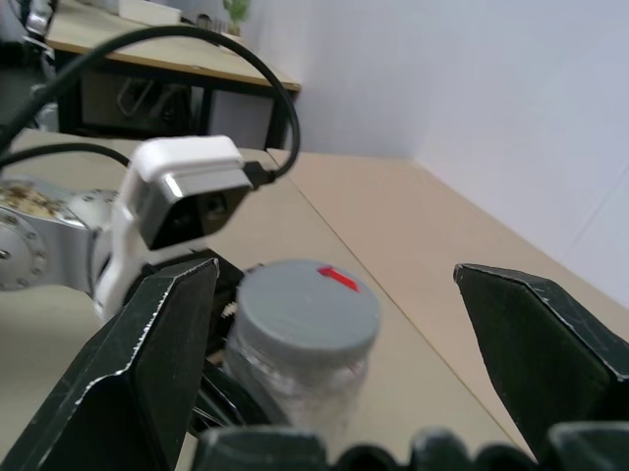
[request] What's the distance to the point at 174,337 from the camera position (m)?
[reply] 0.071
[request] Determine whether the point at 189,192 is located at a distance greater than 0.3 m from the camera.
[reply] No.
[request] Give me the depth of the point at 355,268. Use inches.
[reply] 19.1
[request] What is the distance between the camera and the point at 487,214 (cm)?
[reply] 77.8
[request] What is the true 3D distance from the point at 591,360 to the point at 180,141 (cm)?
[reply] 14.4
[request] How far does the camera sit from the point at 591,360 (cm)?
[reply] 6.0
